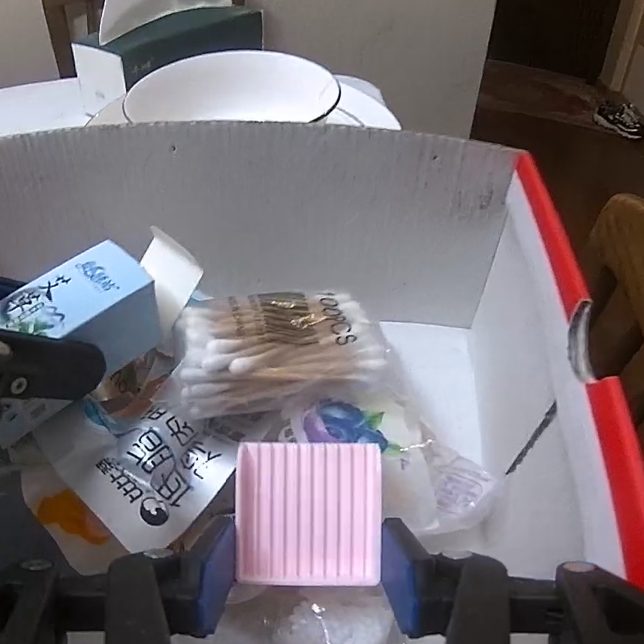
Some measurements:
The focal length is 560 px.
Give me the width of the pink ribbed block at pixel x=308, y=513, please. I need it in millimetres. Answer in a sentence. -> The physical width of the pink ribbed block at pixel x=308, y=513 comes out to 40 mm.
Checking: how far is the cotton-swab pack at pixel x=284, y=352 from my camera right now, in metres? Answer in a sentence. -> The depth of the cotton-swab pack at pixel x=284, y=352 is 0.182 m.
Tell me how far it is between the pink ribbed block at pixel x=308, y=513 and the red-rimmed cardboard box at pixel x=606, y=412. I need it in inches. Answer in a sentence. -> Between the pink ribbed block at pixel x=308, y=513 and the red-rimmed cardboard box at pixel x=606, y=412, the distance is 3.3 in.
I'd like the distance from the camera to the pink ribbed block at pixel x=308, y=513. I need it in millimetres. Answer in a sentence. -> The estimated depth of the pink ribbed block at pixel x=308, y=513 from the camera is 151 mm.
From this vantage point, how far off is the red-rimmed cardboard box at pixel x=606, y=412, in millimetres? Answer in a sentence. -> The distance between the lens and the red-rimmed cardboard box at pixel x=606, y=412 is 129 mm.
